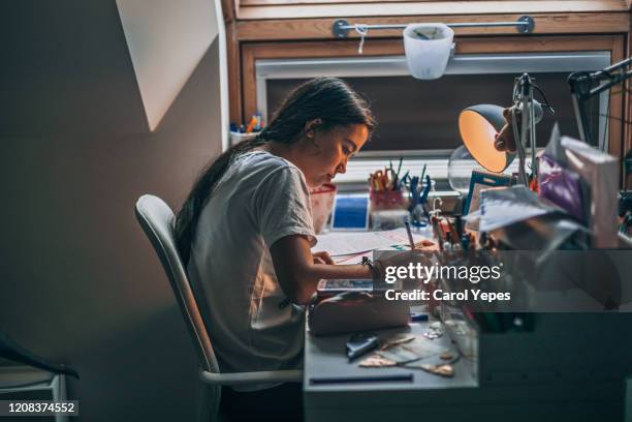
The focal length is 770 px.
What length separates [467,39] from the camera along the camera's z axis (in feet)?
8.04

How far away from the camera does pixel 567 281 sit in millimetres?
1114

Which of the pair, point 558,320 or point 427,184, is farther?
point 427,184

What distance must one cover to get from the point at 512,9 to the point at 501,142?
869mm

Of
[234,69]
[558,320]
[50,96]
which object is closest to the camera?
[558,320]

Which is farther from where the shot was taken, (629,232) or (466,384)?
(629,232)

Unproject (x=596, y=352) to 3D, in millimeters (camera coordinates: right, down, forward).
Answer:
(398, 200, 1094)

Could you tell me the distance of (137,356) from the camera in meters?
2.36

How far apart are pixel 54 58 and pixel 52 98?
164 millimetres

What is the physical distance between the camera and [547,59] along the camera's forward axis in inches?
99.1

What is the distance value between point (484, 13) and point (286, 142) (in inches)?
41.1

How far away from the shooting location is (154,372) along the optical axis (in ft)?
7.80

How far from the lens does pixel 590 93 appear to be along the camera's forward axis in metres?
1.31

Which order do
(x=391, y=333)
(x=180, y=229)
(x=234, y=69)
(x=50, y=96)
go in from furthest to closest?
(x=234, y=69)
(x=50, y=96)
(x=180, y=229)
(x=391, y=333)

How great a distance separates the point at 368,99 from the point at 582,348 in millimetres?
1626

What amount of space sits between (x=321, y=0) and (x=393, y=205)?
0.73 m

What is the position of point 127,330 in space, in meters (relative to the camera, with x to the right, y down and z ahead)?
(-0.57, 0.36, 2.35)

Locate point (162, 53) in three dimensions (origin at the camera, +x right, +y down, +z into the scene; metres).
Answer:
(-0.41, -0.42, 2.07)

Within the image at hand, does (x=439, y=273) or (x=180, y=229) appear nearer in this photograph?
(x=439, y=273)

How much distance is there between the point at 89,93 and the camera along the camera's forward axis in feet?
6.64

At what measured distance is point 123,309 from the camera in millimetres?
2334

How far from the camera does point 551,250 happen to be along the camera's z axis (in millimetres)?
1081

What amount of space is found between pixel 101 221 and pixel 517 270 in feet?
4.82
